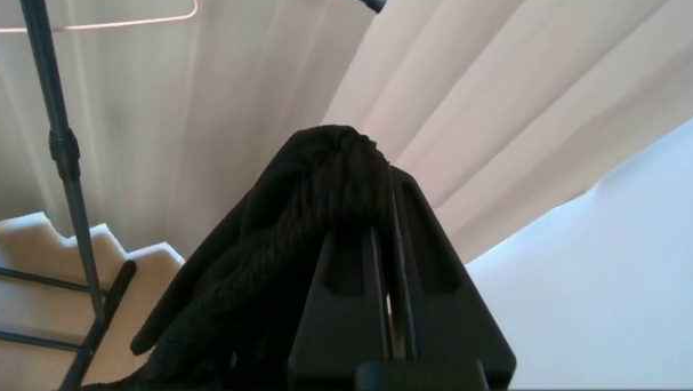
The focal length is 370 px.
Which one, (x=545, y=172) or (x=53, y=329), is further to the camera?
(x=53, y=329)

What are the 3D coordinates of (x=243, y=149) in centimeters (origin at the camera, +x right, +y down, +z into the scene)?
(-23.1, -10.4, 83.2)

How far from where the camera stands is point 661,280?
0.67 meters

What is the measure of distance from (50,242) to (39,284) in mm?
135

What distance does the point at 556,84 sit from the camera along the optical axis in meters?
0.64

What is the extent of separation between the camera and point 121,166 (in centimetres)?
89.4

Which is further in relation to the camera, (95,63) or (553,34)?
(95,63)

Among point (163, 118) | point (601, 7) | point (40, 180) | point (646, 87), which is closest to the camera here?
point (601, 7)

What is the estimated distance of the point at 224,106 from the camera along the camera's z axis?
2.445 ft

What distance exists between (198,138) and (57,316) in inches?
28.94

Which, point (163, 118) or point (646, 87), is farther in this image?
point (163, 118)

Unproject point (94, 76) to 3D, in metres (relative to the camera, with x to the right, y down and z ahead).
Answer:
(-0.498, -0.236, 0.726)

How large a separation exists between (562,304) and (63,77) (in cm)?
116.8

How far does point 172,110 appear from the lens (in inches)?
31.02

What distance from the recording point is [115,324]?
1.11 meters

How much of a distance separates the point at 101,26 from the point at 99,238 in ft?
2.83

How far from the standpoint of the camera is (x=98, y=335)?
1058mm

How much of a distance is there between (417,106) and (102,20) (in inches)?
22.25

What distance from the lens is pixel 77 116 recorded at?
2.720ft

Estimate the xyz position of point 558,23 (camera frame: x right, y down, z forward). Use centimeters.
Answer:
(32.3, -26.1, 55.6)

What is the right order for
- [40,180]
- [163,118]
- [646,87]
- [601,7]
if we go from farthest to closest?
[40,180] > [163,118] > [646,87] > [601,7]

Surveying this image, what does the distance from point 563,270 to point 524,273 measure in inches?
4.49

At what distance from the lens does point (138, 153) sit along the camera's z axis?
883 mm
